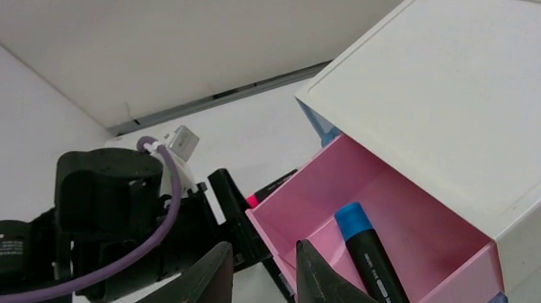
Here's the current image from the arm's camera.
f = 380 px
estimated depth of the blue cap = 0.32 metres
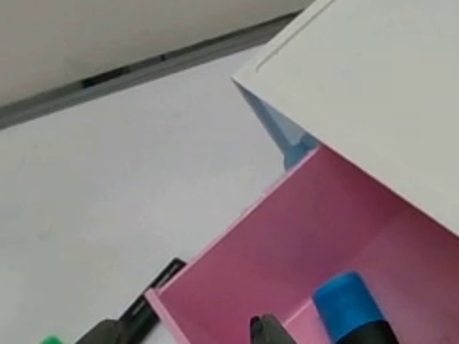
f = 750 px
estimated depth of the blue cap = 0.34 metres
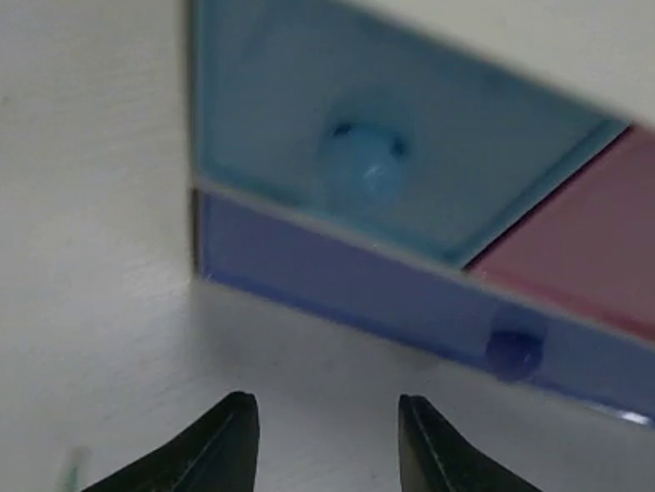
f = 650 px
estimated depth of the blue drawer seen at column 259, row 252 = 0.21 metres
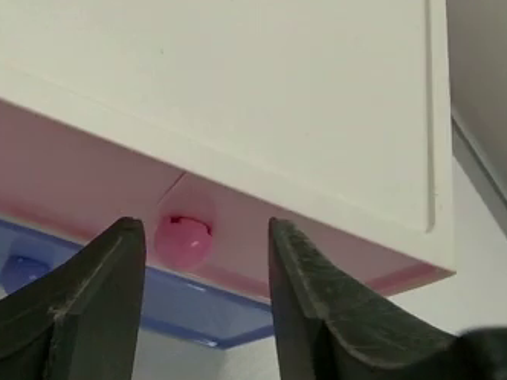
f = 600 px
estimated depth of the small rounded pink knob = 0.19 metres
